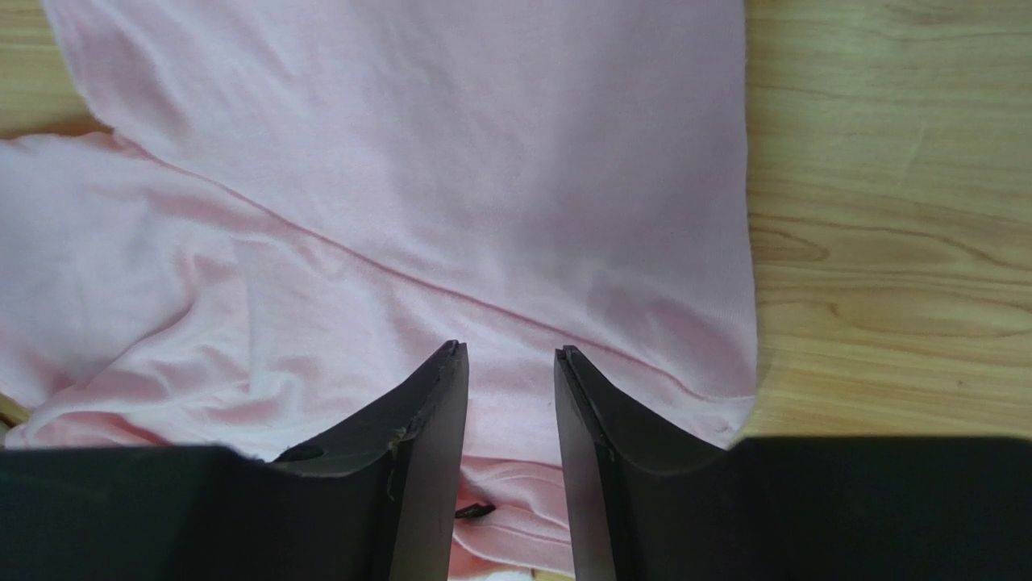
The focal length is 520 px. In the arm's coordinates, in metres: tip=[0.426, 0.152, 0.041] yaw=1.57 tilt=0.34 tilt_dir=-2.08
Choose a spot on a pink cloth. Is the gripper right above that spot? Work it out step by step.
Pink cloth: pixel (392, 176)
Spot straight below the gripper: (528, 299)
Error right in the image ~ -0.040 m
Error up in the image ~ 0.038 m
Image right, in the arm's axes = (cos(yaw), sin(yaw)) = (cos(1.57), sin(1.57)) = (0.001, 1.000)
Image up, in the arm's axes = (-sin(yaw), cos(yaw)) = (-1.000, 0.001)
Move = error right * image right + error up * image up = -0.040 * (0.001, 1.000) + 0.038 * (-1.000, 0.001) = (-0.038, -0.040) m
New position = tip + move = (0.426, 0.152) + (-0.038, -0.040) = (0.388, 0.112) m
Distance to move = sqrt((-0.038)**2 + (-0.040)**2) = 0.055 m
Lined up (within 0.02 m)? 0.055 >= 0.02, so no
